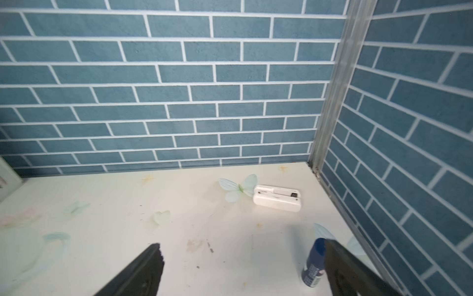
does the gripper need to shift right to line up with the small dark blue cylinder located at (313, 264)
Yes or no? -> yes
How far forward until the jaws are level with the small dark blue cylinder located at (313, 264), in inches? No need to be exact. -> 3 inches
